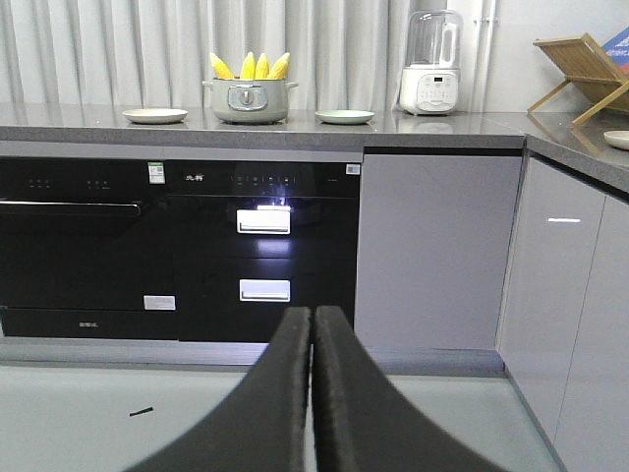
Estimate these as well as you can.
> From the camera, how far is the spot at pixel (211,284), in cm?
157.7 centimetres
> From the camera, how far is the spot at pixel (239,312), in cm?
161.1 centimetres
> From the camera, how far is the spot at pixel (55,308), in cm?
160.6 centimetres
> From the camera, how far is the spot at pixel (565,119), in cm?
170.7 centimetres
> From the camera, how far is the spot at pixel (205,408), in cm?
149.2 centimetres
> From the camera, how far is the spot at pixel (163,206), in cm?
149.0 centimetres
